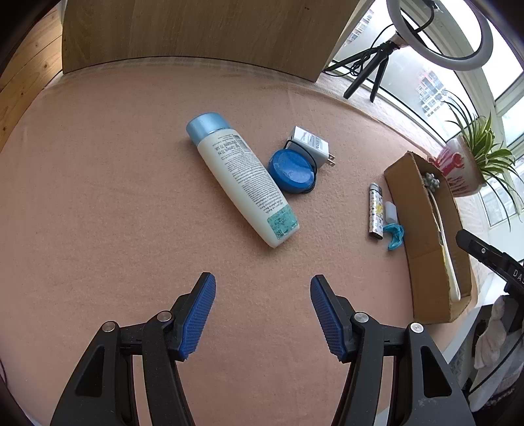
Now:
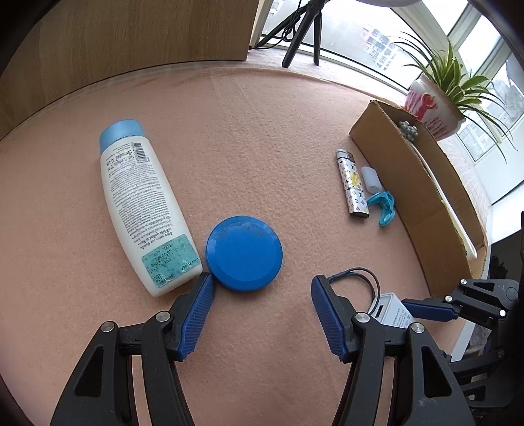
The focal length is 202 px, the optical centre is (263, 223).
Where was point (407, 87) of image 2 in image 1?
[445, 140]
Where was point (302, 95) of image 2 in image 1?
[355, 129]
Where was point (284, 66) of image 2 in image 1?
[345, 96]
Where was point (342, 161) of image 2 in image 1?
[373, 192]
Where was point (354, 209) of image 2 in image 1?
[373, 230]
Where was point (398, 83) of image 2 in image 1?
[438, 133]
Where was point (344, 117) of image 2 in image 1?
[383, 156]
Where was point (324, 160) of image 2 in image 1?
[360, 187]
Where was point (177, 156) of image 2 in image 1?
[257, 151]
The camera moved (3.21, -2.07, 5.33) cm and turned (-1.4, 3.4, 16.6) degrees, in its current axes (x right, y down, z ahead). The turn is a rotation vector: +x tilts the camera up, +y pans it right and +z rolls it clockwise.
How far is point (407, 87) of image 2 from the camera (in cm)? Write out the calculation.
Match in image 1: (445, 140)
Lens distortion: too large to triangulate
Depth by eye ~ 65.1 cm
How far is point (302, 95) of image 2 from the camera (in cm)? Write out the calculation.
Match in image 1: (355, 129)
Lens distortion: too large to triangulate
Depth by eye ~ 25.8 cm
